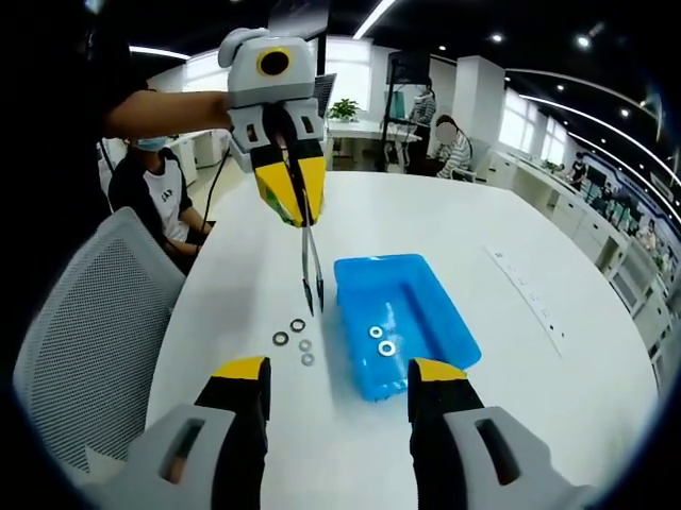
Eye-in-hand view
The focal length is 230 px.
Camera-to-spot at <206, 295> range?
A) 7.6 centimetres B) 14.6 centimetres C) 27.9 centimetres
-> C
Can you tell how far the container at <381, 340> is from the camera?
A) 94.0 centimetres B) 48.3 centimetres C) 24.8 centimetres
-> C
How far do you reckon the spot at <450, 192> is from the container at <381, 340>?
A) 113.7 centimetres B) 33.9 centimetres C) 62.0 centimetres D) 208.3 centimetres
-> C
